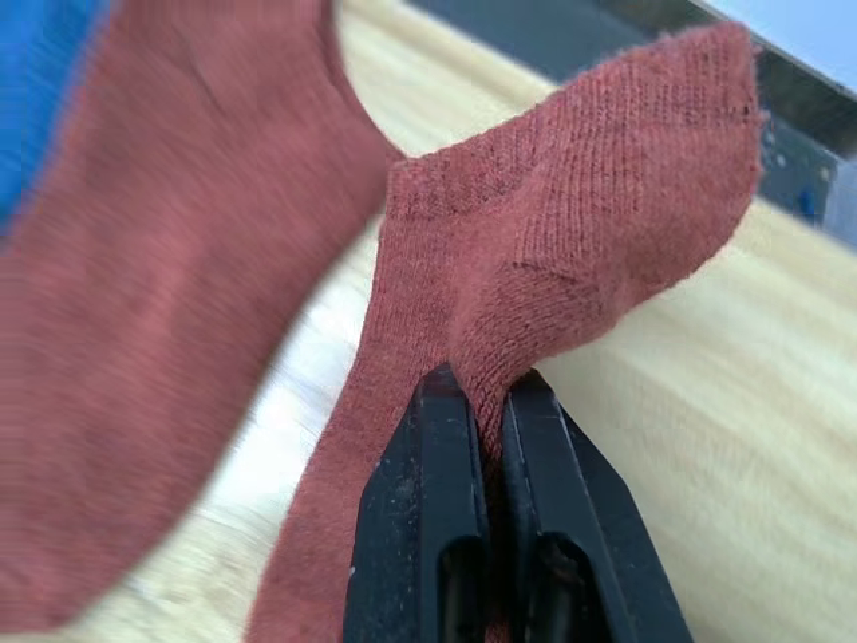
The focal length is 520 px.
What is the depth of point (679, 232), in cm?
7.2
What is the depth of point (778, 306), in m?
0.147
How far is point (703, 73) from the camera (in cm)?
6.8
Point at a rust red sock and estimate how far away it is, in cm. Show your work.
Pixel: (218, 168)
Endpoints: (10, 245), (265, 360)
Size in the image = √((265 − 10)² + (360 − 245)²) = 280 px
Physical size ≈ 7.6 cm
Depth = focal length × physical size / size in the image = 520 × 7.6 / 280 = 14.1 cm
